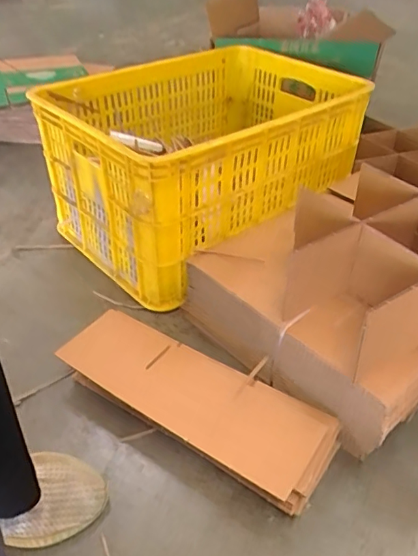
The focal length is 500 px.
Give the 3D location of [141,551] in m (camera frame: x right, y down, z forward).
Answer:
(-0.081, 0.325, 0.591)

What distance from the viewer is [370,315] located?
1.855ft

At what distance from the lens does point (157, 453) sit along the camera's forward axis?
699mm

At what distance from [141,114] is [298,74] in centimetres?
34.7

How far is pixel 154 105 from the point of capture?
1075mm

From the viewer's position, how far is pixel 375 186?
871 mm

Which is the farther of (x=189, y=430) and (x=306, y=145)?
(x=306, y=145)

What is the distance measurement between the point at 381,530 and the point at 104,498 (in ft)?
1.138

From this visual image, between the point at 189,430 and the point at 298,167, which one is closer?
the point at 189,430

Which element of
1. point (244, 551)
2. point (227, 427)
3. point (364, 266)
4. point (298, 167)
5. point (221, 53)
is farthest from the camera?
point (221, 53)

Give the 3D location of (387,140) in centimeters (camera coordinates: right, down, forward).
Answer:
(44.6, -34.3, 123.6)

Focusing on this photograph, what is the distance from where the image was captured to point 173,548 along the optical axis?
0.596 metres

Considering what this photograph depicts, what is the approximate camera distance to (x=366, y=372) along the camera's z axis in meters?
0.629

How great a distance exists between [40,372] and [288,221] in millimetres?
469

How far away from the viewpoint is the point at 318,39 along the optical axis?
1234 mm

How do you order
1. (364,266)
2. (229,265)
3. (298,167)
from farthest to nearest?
(298,167)
(229,265)
(364,266)

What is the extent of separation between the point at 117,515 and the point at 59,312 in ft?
1.280

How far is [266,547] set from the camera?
0.600 meters

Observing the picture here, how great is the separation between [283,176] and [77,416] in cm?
56.1

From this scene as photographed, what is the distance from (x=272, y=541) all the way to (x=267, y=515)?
33 mm

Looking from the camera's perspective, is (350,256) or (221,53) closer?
(350,256)

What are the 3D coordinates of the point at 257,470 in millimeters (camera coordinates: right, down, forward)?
(59, 234, 604)

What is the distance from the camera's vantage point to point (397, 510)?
63.9cm
